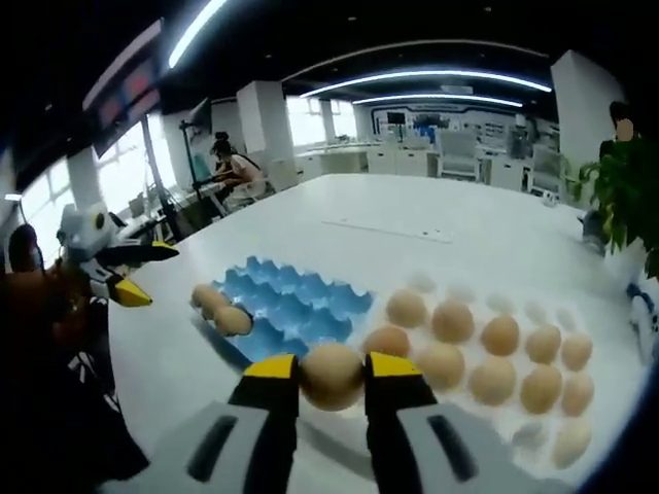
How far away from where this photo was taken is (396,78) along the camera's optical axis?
410.6cm

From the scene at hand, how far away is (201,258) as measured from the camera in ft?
1.521

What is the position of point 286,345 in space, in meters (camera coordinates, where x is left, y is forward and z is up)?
(0.044, 0.195, -0.088)

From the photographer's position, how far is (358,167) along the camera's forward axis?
11.367 ft

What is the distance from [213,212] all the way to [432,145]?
265.2cm

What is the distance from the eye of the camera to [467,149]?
5.905 feet

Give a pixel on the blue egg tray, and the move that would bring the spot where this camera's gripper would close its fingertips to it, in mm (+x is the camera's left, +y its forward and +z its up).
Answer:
(293, 309), offset (57, 122, -9)

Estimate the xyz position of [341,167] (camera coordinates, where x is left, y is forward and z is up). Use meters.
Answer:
(-0.143, 3.251, 1.401)

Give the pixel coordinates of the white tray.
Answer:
[515,407]

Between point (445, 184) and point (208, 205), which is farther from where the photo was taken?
point (208, 205)

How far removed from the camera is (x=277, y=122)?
3.725 metres

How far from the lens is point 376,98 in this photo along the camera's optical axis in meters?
5.336

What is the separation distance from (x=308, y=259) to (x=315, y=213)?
0.813 feet

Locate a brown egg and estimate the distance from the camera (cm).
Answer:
(331,375), 9.7 cm

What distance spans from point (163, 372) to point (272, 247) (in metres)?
0.331

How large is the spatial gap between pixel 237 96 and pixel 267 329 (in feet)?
16.115

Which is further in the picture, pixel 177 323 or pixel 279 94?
pixel 279 94

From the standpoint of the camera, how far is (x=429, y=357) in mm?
145

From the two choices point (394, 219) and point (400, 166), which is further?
point (400, 166)

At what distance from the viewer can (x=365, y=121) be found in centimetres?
610.5
